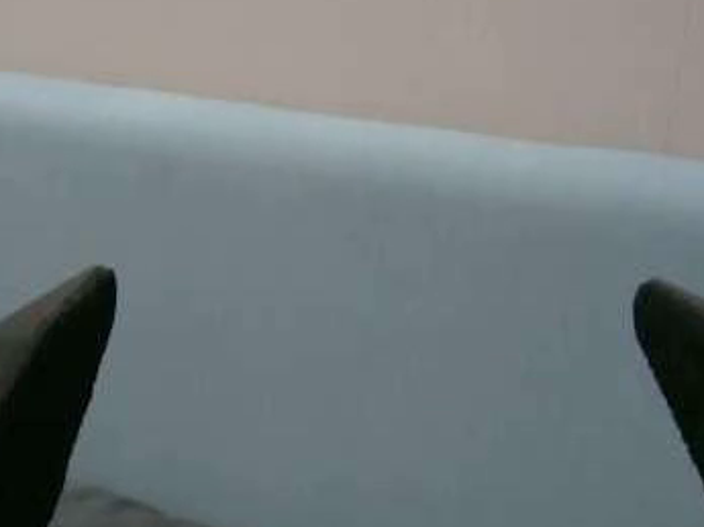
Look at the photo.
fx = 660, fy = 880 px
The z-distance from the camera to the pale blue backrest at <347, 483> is 0.72 m.
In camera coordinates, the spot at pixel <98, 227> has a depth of 0.75 m.
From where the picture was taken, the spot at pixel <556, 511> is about 0.67 m away.
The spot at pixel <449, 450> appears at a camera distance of 0.69 m.
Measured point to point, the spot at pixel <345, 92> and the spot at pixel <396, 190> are 0.16 m apart.
